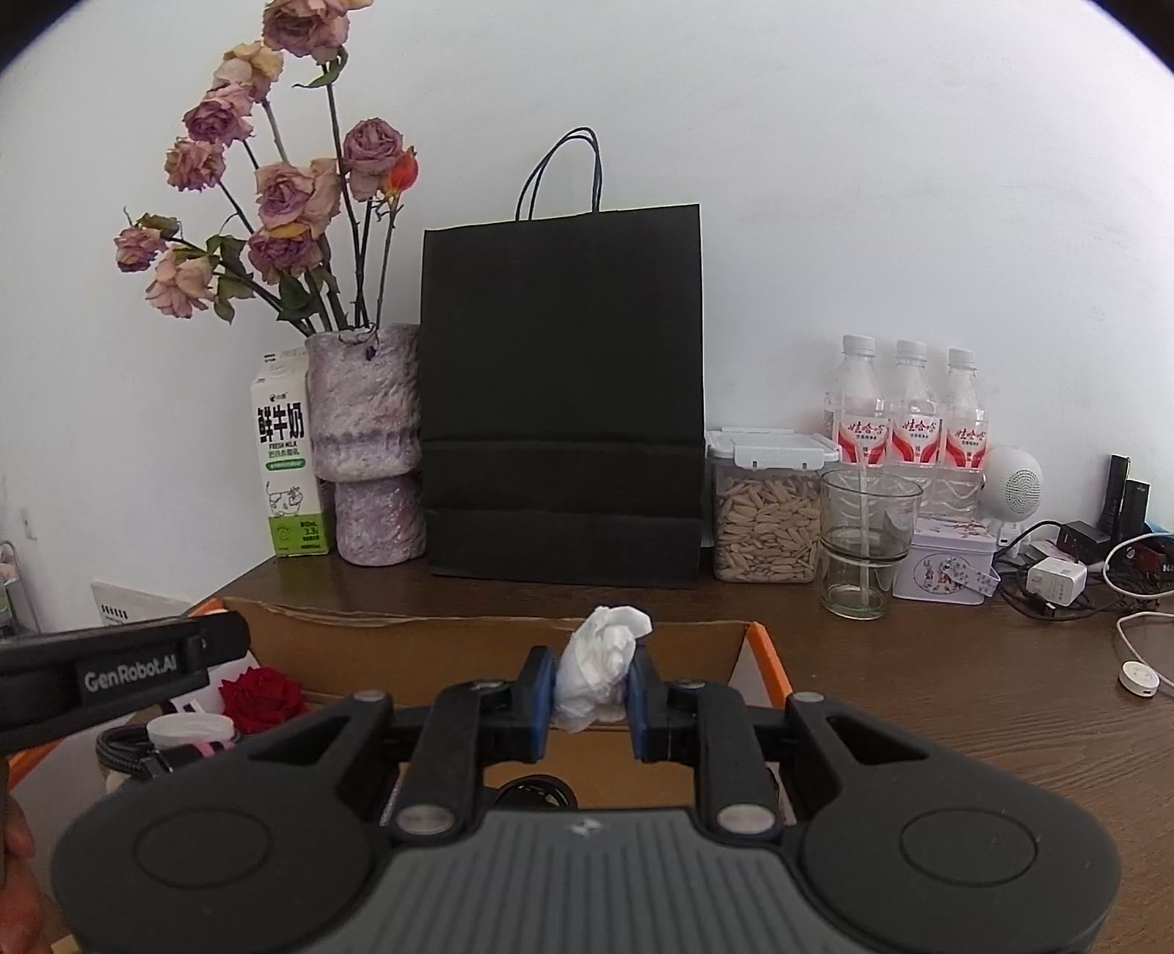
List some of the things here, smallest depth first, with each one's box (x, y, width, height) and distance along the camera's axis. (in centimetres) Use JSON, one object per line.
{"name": "red rose", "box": [219, 667, 87, 68], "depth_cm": 26.4}
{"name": "cardboard box", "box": [225, 599, 565, 209], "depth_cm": 29.8}
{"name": "dried pink rose", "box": [256, 159, 85, 80], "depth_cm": 32.9}
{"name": "dried pink rose", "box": [343, 118, 60, 84], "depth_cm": 33.8}
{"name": "dried pink rose", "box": [248, 229, 75, 55], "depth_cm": 36.0}
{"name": "dried pink rose", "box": [145, 251, 68, 67], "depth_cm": 36.0}
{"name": "clear glass cup", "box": [816, 468, 106, 151], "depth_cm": 39.1}
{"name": "black paper bag", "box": [420, 128, 284, 457], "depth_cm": 44.7}
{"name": "plastic food container", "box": [707, 429, 132, 154], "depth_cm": 44.9}
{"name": "clear plastic bottle", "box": [885, 340, 57, 155], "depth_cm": 46.0}
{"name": "clear plastic bottle", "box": [825, 335, 64, 132], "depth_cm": 46.3}
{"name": "clear plastic bottle", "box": [931, 349, 57, 168], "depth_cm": 46.6}
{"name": "stone flower vase", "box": [307, 324, 118, 242], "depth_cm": 46.8}
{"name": "milk carton", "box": [251, 348, 78, 208], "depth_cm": 55.5}

